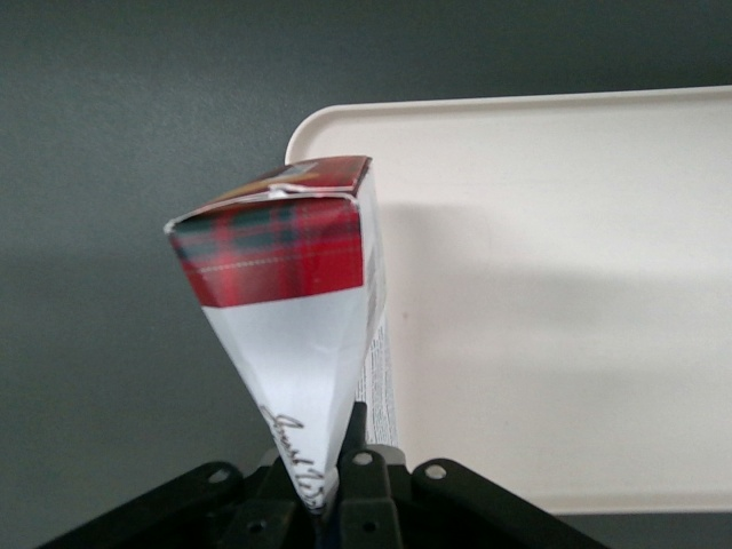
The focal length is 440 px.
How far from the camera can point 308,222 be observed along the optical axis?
0.086 m

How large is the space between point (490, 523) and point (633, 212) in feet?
0.791

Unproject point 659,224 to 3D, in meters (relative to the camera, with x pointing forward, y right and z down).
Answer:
(0.268, 0.177, -0.034)

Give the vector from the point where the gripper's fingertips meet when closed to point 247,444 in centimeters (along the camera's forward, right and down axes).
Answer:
(13.4, -7.0, 5.8)

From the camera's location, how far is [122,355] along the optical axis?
0.290 meters

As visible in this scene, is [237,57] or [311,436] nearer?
[311,436]

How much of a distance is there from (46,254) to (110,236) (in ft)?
0.145

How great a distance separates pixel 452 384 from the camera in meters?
0.285

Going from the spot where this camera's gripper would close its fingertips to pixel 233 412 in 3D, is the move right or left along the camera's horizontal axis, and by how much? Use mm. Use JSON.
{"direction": "left", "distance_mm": 78}

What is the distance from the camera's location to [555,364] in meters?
0.282

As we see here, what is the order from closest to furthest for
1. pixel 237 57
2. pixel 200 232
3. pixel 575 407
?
1. pixel 200 232
2. pixel 237 57
3. pixel 575 407

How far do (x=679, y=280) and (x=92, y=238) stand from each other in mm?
369

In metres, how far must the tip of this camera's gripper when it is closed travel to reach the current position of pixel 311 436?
0.064

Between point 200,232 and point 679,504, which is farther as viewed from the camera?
point 679,504

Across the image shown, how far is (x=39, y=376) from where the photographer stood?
0.294m

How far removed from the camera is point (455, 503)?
0.317ft

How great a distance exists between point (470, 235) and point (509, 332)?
0.066 metres

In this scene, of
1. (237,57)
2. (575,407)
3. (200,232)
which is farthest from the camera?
(575,407)

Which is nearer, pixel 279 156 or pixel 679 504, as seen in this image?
pixel 279 156

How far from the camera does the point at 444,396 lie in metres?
0.286

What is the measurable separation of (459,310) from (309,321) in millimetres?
198

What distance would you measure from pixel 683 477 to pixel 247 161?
34.6cm

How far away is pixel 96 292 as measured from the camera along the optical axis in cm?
28.4

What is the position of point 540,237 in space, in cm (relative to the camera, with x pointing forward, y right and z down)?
(27.1, 10.5, -2.6)

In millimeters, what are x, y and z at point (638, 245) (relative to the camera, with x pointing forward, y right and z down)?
(270, 165, -22)

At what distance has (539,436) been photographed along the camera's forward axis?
0.946 ft

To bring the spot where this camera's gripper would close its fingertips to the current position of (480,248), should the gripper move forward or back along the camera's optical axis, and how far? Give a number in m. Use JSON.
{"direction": "forward", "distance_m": 0.109}
